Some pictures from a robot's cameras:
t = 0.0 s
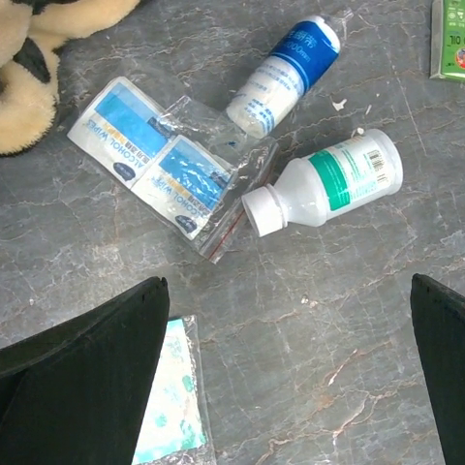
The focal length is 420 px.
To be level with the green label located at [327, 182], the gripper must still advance 4 inches.
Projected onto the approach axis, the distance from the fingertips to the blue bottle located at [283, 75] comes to 6 inches.
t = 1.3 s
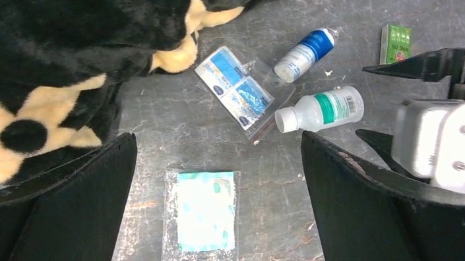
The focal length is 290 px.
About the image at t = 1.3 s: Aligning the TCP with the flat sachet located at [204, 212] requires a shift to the left.
